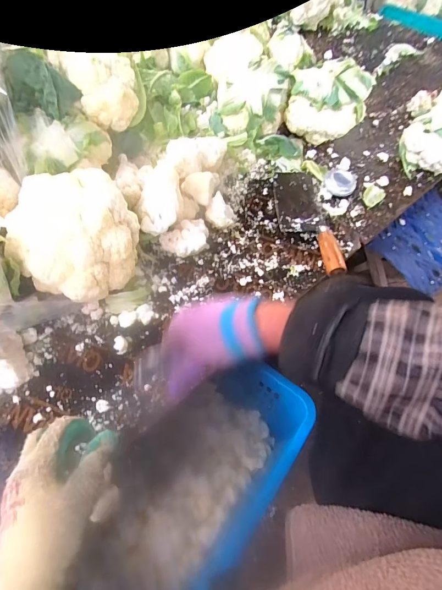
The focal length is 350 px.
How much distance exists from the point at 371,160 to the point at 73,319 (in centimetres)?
73.0

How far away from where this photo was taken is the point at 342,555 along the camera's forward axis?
324mm

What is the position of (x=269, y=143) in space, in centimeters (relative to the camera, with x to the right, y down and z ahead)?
(10.4, -32.8, 76.6)

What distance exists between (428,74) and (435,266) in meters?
0.827

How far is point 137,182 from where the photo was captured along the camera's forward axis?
2.069 ft

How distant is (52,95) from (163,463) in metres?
0.652

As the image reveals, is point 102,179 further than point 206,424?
No

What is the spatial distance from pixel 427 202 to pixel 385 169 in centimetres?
18.1

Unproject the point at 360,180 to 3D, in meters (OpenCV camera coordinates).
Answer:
(0.305, -0.250, 0.775)

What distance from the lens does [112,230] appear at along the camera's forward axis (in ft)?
1.599

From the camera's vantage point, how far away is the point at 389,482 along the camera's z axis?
1.262ft

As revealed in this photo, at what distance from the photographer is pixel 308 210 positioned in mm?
687

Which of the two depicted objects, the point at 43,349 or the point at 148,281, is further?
the point at 148,281

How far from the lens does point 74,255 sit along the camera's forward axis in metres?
0.472

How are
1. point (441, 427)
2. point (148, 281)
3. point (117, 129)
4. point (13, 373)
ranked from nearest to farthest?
point (441, 427) → point (13, 373) → point (148, 281) → point (117, 129)

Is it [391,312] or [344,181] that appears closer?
[391,312]

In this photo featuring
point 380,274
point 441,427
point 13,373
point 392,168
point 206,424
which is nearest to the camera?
point 441,427

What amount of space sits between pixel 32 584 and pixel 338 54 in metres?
1.465

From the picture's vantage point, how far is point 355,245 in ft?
2.158

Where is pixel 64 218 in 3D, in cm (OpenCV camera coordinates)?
(-20.4, -10.0, 46.1)

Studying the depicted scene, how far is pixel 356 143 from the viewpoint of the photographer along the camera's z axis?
868 millimetres

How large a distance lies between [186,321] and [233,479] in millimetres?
423

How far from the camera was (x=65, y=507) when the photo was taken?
30.3cm
